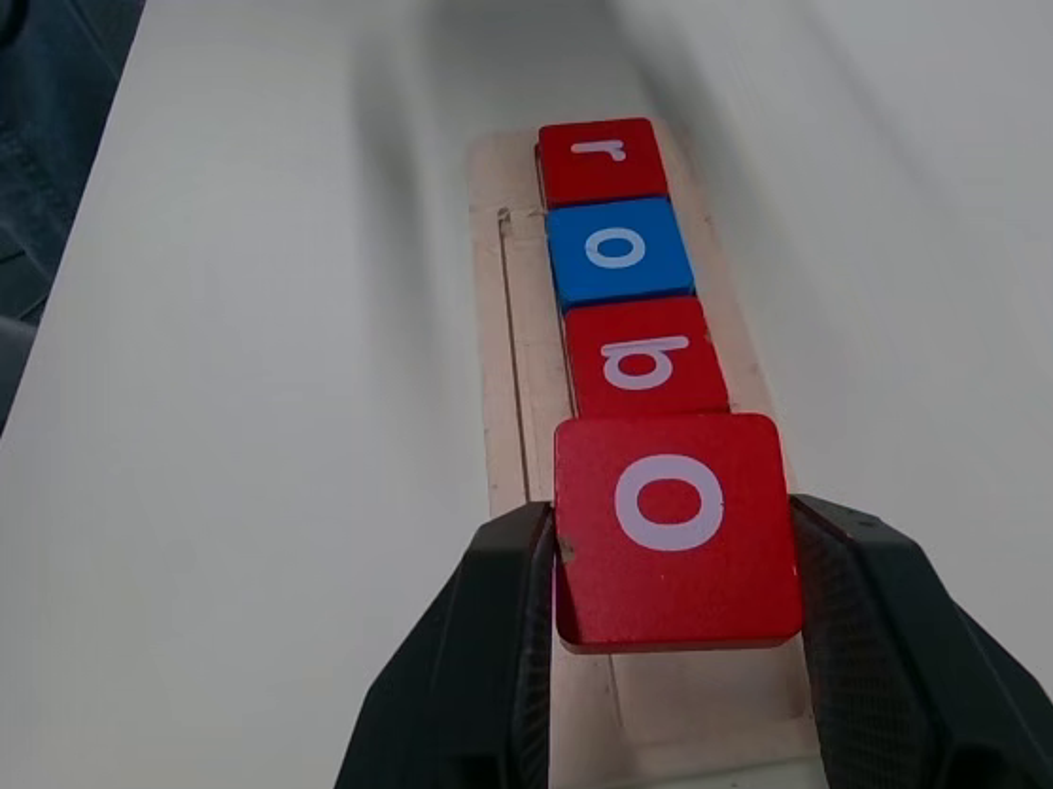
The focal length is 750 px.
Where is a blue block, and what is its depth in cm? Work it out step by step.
Position in the image: (615, 250)
Edges: (553, 261), (682, 242)
Size in pixels = sqrt((682 - 553)^2 + (261 - 242)^2) = 130 px
True size ≈ 3.1 cm
Distance from the camera = focal length * true size / size in pixels = 750 * 3.1 / 130 = 17.9 cm
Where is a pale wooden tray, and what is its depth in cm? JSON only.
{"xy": [649, 718], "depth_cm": 13.0}
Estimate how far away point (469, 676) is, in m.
0.066
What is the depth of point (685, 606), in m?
0.091
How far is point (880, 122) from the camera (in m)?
0.217
